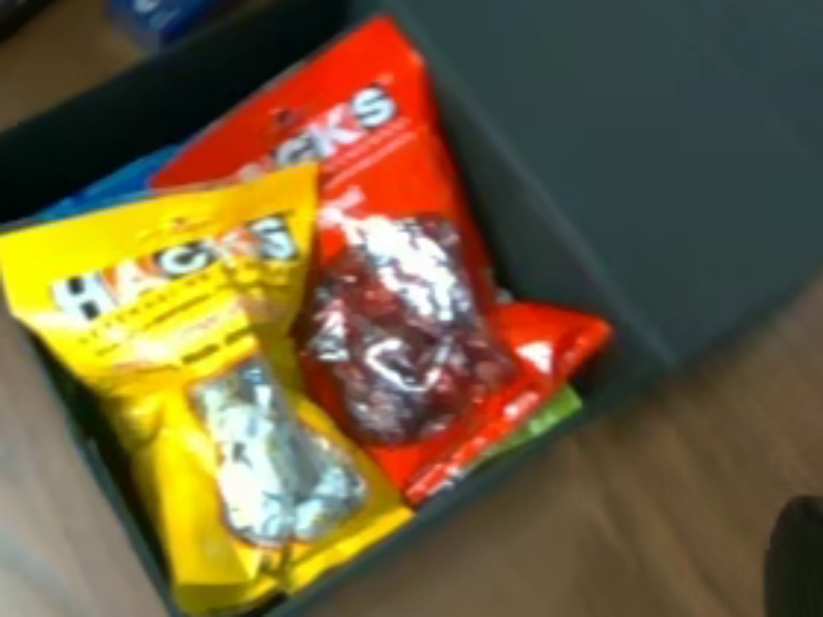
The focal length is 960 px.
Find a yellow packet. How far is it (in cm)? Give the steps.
Location: (160, 280)
Opposite edges: (152, 199), (258, 599)
Apparent size = √((258 − 152)² + (599 − 199)²) = 414 px
True size ≈ 14.0 cm
Depth = focal length × true size / apparent size = 960 × 14.0 / 414 = 32.5 cm
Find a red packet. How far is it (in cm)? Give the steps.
Location: (433, 359)
Opposite edges: (263, 90), (519, 423)
Apparent size = √((519 − 263)² + (423 − 90)²) = 420 px
True size ≈ 15.7 cm
Depth = focal length × true size / apparent size = 960 × 15.7 / 420 = 35.9 cm
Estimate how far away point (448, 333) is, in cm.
34.2
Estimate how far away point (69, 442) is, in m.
0.382
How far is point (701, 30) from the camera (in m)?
0.466
